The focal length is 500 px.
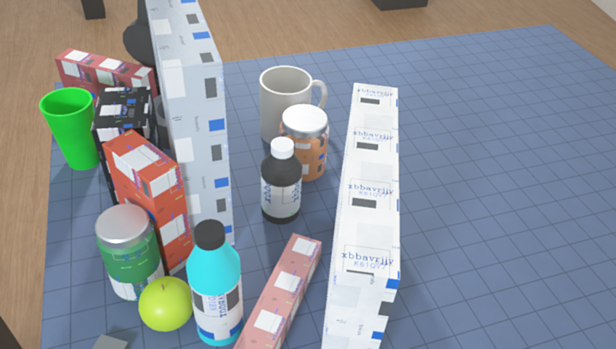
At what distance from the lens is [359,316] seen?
46.4 cm

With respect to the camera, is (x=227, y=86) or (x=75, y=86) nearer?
(x=75, y=86)

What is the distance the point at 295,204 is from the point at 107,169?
25.6 centimetres

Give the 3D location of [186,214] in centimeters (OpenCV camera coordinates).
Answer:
(-14.9, 4.8, 61.5)

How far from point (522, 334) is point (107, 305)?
1.693ft

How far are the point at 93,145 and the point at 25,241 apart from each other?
4.039 ft

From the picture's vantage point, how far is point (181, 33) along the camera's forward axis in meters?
0.538

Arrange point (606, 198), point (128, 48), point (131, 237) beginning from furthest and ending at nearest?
point (128, 48)
point (606, 198)
point (131, 237)

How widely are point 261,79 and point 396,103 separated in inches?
11.48

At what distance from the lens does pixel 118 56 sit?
8.824 ft

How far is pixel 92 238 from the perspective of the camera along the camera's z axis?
69.4 centimetres

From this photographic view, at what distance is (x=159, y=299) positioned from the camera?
0.567 meters

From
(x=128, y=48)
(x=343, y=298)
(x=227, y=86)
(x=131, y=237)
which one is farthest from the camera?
(x=227, y=86)

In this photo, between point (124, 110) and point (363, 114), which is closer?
point (363, 114)

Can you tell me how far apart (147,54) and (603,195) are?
80.3 cm

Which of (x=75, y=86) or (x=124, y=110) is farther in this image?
(x=75, y=86)

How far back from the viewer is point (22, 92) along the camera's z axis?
2405 mm

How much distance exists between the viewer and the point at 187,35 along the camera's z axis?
21.04 inches

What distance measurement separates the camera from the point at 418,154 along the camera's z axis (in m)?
0.866

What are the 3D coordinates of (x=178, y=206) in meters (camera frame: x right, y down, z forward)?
(-0.154, 0.038, 0.597)

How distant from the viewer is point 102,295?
0.631 meters

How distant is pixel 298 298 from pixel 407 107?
0.490 meters

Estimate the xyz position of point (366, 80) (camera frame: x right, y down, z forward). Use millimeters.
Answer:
(120, -193, 1028)
